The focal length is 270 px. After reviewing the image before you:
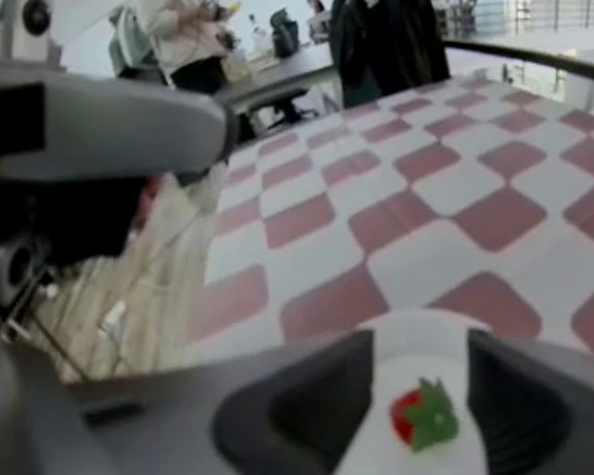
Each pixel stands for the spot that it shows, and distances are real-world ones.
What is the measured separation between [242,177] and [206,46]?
1303 mm

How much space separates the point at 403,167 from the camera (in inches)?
12.02

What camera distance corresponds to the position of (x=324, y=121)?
515mm

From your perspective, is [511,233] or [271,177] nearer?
[511,233]

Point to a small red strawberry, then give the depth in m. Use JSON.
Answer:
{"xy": [423, 418], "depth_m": 0.118}

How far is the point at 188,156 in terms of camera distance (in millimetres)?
92

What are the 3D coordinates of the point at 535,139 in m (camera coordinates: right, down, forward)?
(0.290, -0.122, 0.234)

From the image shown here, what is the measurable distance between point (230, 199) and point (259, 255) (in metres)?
0.151

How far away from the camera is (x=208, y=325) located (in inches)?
10.21

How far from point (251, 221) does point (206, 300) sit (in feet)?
0.362

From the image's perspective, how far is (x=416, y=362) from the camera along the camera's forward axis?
0.156 m

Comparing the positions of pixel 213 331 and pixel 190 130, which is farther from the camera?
pixel 213 331

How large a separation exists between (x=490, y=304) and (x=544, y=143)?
244 millimetres

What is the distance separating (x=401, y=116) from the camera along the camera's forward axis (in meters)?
0.413

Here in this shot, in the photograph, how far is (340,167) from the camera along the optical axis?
363mm

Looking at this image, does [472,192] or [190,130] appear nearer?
[190,130]

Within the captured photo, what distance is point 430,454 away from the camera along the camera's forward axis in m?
0.118

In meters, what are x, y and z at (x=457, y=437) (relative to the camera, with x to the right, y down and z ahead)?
(0.075, 0.114, 0.115)
